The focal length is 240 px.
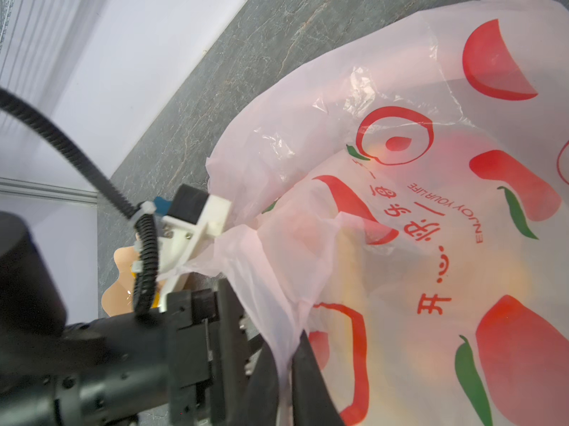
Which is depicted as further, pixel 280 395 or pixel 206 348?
pixel 206 348

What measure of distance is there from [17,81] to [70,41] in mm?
147

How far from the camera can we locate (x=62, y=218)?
746 mm

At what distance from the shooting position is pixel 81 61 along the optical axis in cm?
47.5

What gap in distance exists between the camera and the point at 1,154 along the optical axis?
59.5 cm

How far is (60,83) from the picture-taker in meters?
0.498

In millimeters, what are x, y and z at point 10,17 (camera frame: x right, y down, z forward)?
(-461, -307, 395)

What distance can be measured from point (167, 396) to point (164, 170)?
483 millimetres

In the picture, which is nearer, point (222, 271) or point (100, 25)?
point (222, 271)

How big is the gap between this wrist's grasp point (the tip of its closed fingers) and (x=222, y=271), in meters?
0.041

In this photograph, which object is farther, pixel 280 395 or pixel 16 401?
pixel 16 401

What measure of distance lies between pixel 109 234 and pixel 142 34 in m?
0.502

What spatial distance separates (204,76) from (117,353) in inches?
19.21

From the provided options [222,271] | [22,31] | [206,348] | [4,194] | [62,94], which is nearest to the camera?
[222,271]

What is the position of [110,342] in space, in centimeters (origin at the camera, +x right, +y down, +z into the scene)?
(-10.3, 7.1, 14.3)

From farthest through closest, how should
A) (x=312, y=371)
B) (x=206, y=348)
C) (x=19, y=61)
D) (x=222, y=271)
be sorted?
(x=19, y=61)
(x=206, y=348)
(x=222, y=271)
(x=312, y=371)

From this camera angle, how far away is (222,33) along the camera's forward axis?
46.4cm

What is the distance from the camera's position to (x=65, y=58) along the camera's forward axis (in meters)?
0.462

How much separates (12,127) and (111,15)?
36.9 cm

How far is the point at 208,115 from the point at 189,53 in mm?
165

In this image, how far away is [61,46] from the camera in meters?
0.446

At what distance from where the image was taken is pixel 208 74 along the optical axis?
18.79 inches

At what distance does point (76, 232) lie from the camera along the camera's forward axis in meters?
0.757

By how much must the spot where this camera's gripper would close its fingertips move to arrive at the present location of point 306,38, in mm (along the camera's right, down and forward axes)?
(32, -284, 242)

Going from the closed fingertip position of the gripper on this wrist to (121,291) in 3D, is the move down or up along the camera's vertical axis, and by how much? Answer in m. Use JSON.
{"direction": "down", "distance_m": 0.100}

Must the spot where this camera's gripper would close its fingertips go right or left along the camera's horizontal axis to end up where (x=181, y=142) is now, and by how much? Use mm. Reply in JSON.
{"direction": "left", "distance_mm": 220}

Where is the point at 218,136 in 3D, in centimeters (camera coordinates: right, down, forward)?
(-11.9, -13.2, 43.2)
